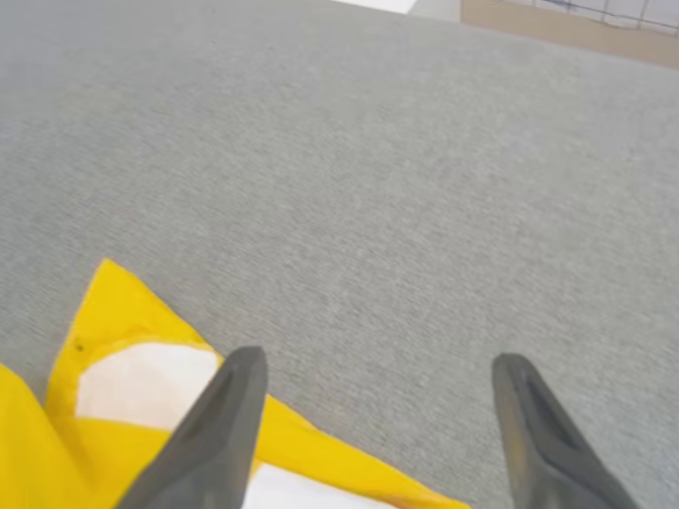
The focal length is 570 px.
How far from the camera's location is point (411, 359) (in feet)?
0.769

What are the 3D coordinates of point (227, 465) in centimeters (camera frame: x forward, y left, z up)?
(8.1, 1.6, -3.0)

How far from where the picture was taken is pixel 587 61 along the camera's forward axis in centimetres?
35.1

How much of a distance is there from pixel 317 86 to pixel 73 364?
0.206 m

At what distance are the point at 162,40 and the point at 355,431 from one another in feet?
1.007

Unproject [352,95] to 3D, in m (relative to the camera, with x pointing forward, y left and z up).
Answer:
(0.341, -0.009, 0.090)

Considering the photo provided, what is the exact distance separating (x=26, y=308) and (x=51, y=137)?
121 millimetres

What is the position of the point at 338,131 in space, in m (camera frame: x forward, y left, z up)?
(0.322, -0.001, 0.066)

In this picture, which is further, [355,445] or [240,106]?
[240,106]

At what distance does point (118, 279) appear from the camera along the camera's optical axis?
25.5 cm

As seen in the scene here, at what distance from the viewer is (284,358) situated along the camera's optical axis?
243 millimetres

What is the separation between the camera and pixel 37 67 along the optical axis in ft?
1.321

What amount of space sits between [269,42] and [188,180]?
0.414 feet

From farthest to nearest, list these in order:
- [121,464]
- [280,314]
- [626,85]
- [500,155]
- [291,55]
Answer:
1. [291,55]
2. [626,85]
3. [500,155]
4. [280,314]
5. [121,464]

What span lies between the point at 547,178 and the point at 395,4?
1.827 ft

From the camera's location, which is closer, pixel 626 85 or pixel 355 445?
pixel 355 445

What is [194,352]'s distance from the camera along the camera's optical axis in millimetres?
236

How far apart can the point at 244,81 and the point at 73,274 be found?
15.4 cm

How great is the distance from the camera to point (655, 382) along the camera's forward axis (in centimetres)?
21.4

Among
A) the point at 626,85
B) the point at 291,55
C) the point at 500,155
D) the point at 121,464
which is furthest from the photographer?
the point at 291,55

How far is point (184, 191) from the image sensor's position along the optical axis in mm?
310

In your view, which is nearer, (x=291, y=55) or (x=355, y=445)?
(x=355, y=445)

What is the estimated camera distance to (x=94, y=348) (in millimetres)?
242
